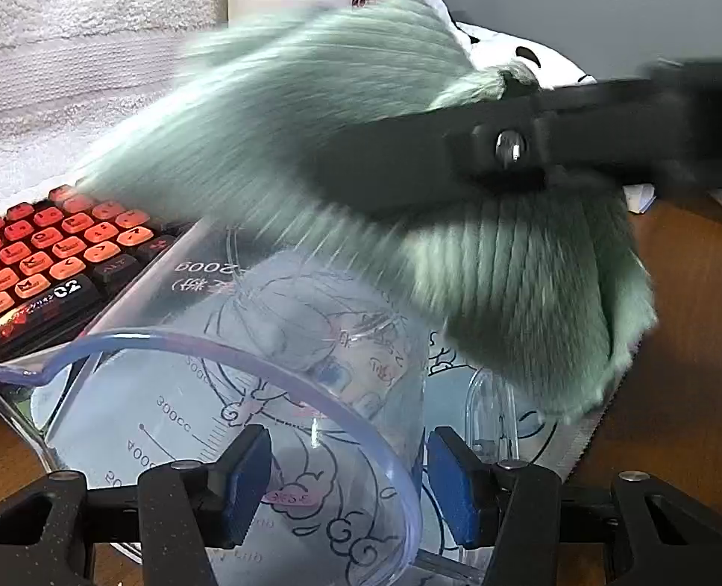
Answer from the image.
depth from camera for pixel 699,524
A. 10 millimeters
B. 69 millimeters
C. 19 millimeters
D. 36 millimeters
B. 69 millimeters

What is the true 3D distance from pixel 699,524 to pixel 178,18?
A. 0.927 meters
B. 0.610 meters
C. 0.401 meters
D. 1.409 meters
C. 0.401 meters

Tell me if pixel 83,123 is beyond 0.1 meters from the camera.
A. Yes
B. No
A. Yes

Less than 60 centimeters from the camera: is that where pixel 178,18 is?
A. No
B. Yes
B. Yes

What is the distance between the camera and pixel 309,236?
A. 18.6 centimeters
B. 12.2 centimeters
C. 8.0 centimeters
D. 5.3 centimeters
B. 12.2 centimeters

